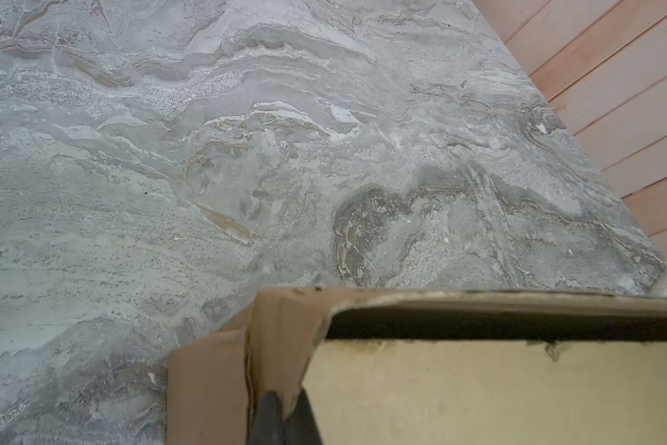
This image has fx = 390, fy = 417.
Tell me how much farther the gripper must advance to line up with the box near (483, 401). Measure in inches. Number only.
1.0
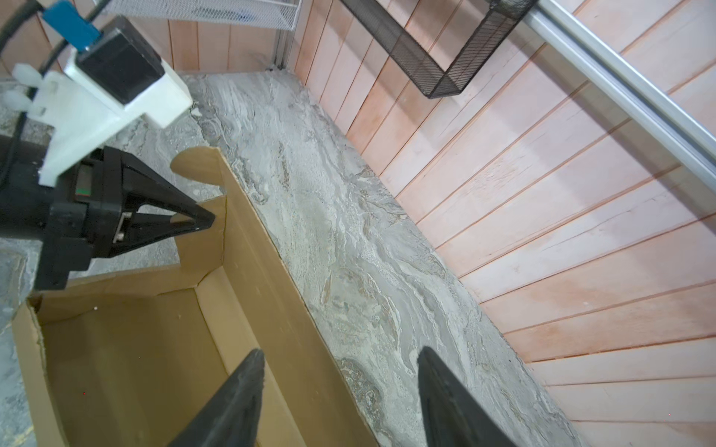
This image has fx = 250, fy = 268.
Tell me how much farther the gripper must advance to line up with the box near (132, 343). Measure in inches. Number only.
4.3
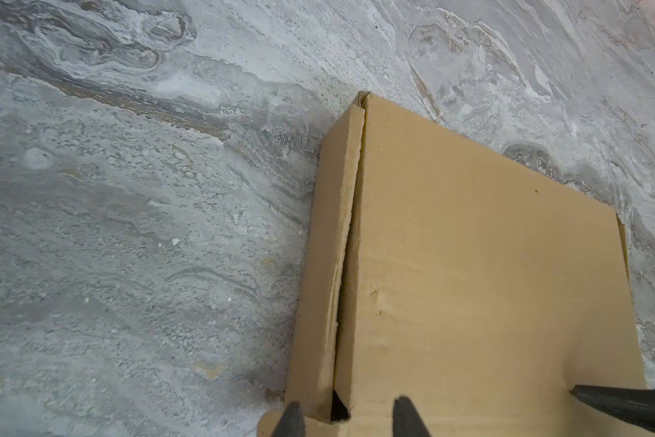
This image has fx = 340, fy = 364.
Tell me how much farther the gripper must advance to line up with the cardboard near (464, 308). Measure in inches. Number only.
3.6
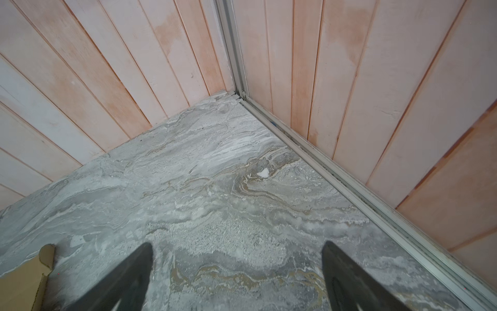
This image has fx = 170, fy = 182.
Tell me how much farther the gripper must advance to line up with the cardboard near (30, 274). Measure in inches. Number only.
4.3
